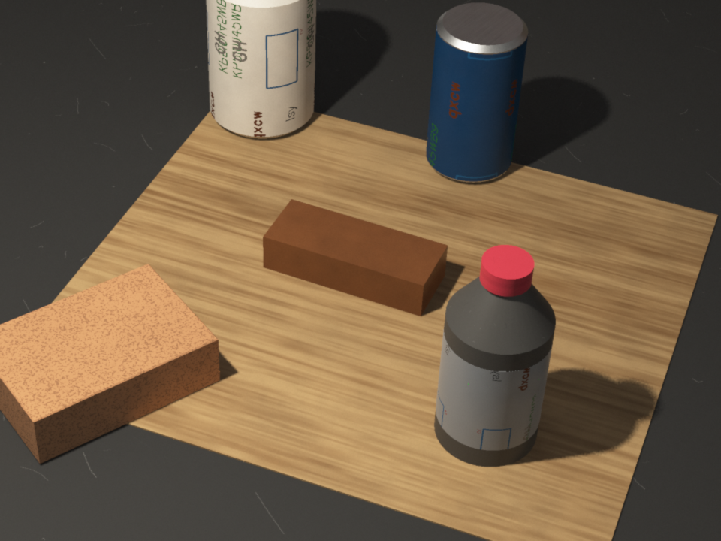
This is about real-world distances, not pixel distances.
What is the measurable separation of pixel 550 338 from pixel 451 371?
2.43 inches

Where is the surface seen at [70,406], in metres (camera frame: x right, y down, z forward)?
(-0.172, 0.081, 0.882)

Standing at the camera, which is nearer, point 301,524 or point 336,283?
point 301,524

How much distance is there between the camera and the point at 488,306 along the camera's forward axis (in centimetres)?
84.3

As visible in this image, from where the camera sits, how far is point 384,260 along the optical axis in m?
1.007

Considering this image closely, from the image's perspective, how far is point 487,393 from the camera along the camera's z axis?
865 mm

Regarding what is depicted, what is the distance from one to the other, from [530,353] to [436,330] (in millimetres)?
155

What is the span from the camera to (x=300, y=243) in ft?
3.337

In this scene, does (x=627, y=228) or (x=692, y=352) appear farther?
(x=627, y=228)

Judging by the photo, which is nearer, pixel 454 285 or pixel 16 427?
pixel 16 427

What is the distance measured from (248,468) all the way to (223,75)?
0.349 meters

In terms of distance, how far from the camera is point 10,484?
2.898 ft

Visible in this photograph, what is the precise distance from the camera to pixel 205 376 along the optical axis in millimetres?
941

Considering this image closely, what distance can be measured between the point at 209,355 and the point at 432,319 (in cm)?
16.3

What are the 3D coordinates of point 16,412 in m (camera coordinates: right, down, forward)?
(-0.208, 0.085, 0.895)

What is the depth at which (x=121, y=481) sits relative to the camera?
888 mm

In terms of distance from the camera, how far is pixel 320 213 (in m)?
1.042
